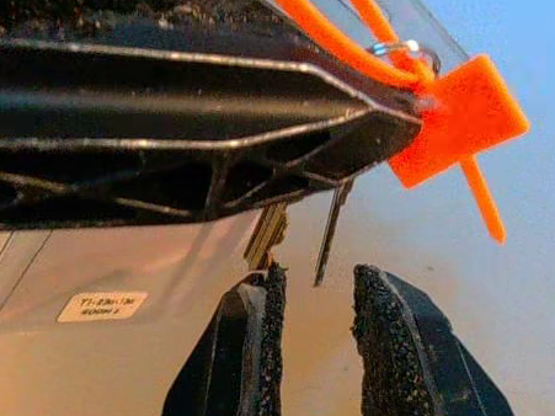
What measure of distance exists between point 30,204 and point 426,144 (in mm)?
67

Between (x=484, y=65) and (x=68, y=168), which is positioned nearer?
(x=68, y=168)

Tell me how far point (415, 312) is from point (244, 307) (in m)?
0.03

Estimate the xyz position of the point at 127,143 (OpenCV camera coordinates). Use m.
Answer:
(-0.018, -0.008, 0.060)

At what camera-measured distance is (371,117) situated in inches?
3.02

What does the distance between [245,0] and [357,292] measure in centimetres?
6.2

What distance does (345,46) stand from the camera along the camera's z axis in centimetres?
7.8

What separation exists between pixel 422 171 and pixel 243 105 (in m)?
0.04

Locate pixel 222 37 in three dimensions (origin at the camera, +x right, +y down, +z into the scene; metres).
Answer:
(-0.007, -0.022, 0.066)

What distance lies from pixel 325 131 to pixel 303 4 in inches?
0.73

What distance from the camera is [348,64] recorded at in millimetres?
78

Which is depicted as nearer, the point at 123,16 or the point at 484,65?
the point at 123,16

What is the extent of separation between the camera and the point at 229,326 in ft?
0.28

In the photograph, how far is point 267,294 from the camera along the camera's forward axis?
0.314 feet

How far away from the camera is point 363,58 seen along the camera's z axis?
8.0cm

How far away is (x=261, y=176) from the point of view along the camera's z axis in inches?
2.90

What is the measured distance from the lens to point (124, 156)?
0.06 metres

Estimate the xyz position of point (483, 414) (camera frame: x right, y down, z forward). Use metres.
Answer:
(0.029, 0.029, 0.069)

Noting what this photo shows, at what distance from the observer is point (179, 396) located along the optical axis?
7.3 centimetres

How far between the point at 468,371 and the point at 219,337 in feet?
0.13
